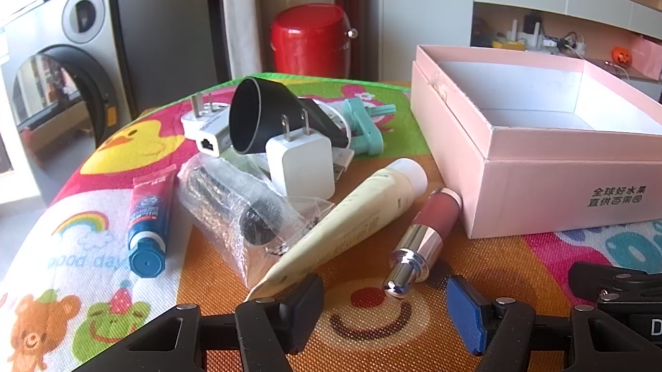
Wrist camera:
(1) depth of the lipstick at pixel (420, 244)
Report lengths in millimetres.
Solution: ~171 millimetres
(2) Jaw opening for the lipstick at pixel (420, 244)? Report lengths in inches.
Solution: ~0.8 inches
